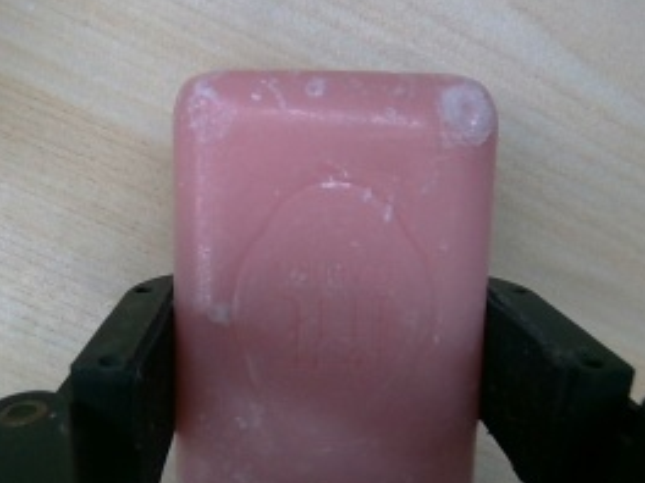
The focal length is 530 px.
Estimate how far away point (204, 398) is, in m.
0.079
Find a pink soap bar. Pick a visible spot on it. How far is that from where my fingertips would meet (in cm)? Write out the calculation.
Where the fingertips would meet: pixel (319, 311), depth ≈ 11.2 cm
Pink soap bar: pixel (333, 164), depth ≈ 7.2 cm
Forward = object depth − fingertip depth = 7.2 − 11.2 = -4.0 cm
Right of the fingertips ≈ -0.1 cm
Down from the fingertips ≈ -2.2 cm
Straight-line distance = √(forward² + right² + down²) = √((-4.0)² + (-0.1)² + (-2.2)²) = 4.6 cm
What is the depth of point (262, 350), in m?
0.077
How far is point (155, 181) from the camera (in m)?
0.112
